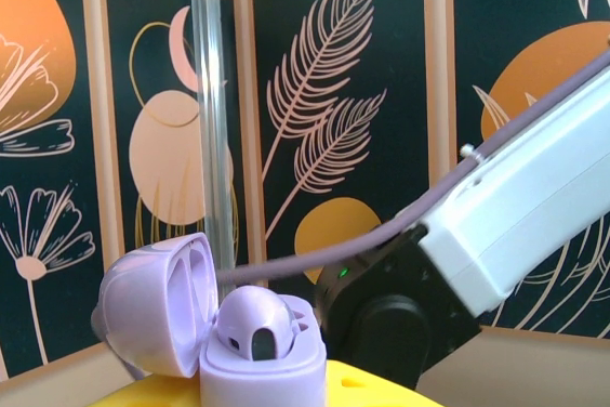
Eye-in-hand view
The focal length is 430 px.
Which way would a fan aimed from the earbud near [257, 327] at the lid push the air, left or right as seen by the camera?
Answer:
Left.
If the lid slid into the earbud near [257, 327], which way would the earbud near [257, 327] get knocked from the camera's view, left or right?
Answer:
Right.
